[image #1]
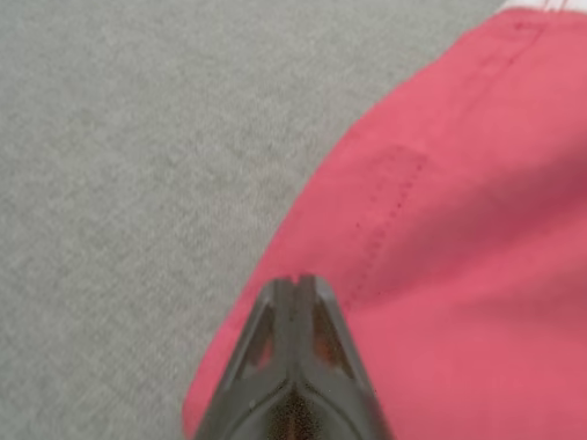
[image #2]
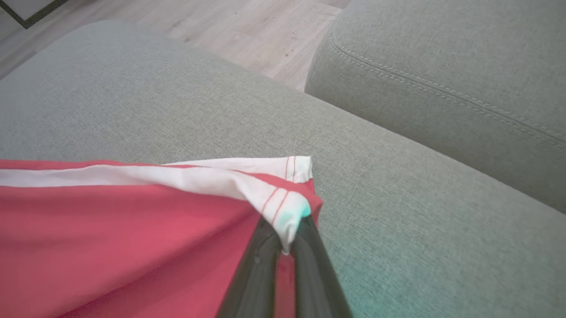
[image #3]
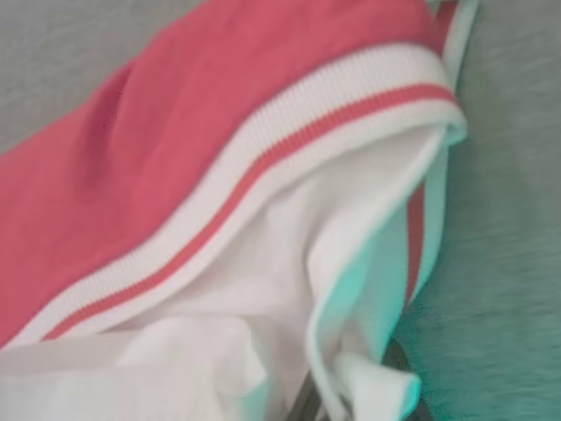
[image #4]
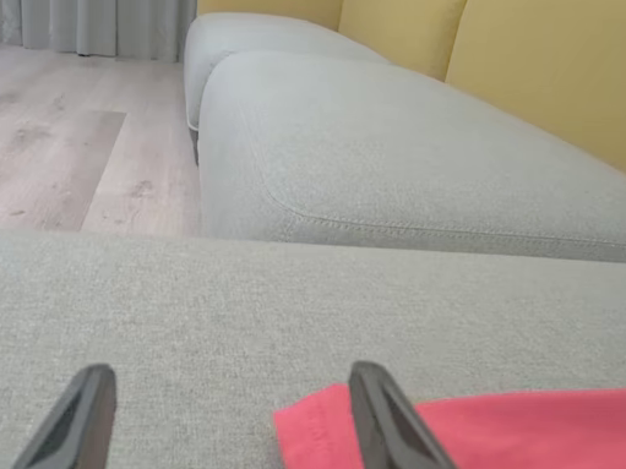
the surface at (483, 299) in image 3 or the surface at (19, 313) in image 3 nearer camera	surface at (483, 299) in image 3
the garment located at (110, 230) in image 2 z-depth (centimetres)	13.9
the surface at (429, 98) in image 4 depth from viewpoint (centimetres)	111.6
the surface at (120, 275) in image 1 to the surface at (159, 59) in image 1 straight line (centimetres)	9.5
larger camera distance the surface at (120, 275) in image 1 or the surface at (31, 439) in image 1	surface at (120, 275) in image 1
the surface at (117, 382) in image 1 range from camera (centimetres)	11.7
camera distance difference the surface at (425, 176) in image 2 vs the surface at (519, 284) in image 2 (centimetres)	4.1
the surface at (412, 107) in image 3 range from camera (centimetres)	9.2
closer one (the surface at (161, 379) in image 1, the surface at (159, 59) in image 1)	surface at (161, 379) in image 1
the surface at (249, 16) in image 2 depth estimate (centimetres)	99.7
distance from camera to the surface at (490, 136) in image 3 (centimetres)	10.1
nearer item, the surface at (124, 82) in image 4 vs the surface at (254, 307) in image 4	surface at (254, 307) in image 4
